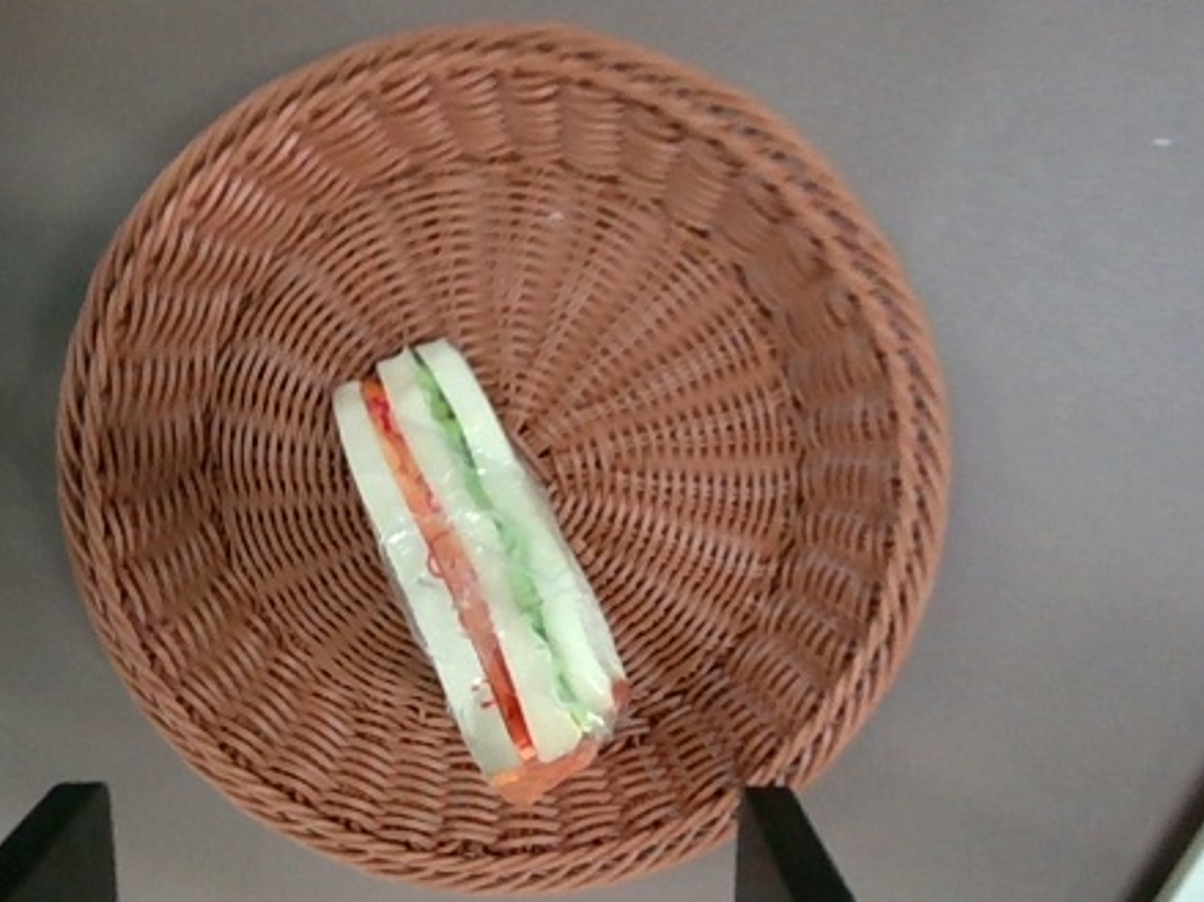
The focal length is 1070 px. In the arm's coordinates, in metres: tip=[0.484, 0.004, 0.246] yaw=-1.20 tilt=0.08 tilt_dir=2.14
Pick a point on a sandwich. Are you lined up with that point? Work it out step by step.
Sandwich: pixel (470, 563)
Where the gripper would land: (510, 540)
Error right in the image: about -0.012 m
Error up in the image: about -0.006 m
Image right, in the arm's axes = (cos(yaw), sin(yaw)) = (cos(-1.20), sin(-1.20)) = (0.362, -0.932)
Image up, in the arm's axes = (-sin(yaw), cos(yaw)) = (0.932, 0.362)
Move = error right * image right + error up * image up = -0.012 * (0.362, -0.932) + (-0.006) * (0.932, 0.362) = (-0.010, 0.009) m
New position = tip + move = (0.484, 0.004) + (-0.010, 0.009) = (0.474, 0.013) m
Length of the move = sqrt((-0.010)^2 + 0.009^2) = 0.013 m
Lined up (within 0.02 m)? 0.013 < 0.02, so yes
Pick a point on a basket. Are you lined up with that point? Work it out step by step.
Basket: pixel (780, 338)
Where the gripper would land: (510, 540)
Error right in the image: about 0.090 m
Error up in the image: about 0.055 m
Image right, in the arm's axes = (cos(yaw), sin(yaw)) = (cos(-1.20), sin(-1.20)) = (0.362, -0.932)
Image up, in the arm's axes = (-sin(yaw), cos(yaw)) = (0.932, 0.362)
Move = error right * image right + error up * image up = 0.090 * (0.362, -0.932) + 0.055 * (0.932, 0.362) = (0.084, -0.064) m
New position = tip + move = (0.484, 0.004) + (0.084, -0.064) = (0.568, -0.060) m
Length of the move = sqrt(0.084^2 + (-0.064)^2) = 0.106 m
Lined up (within 0.02 m)? 0.106 >= 0.02, so no
